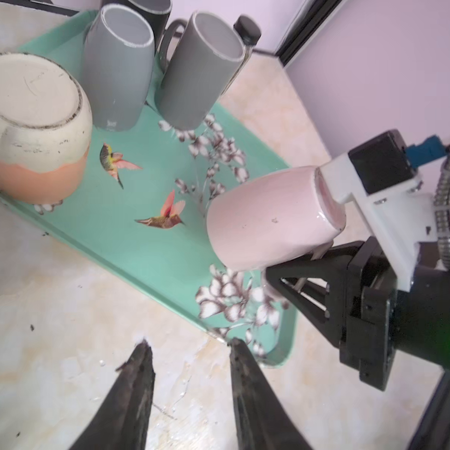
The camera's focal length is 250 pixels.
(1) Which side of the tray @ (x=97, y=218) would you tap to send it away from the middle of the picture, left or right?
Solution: right
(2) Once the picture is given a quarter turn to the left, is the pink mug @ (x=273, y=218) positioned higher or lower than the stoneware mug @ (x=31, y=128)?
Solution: higher
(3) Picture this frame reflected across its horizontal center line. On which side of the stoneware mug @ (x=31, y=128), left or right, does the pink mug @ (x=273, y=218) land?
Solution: right
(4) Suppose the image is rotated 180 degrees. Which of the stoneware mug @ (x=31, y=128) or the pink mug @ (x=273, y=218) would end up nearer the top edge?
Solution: the pink mug
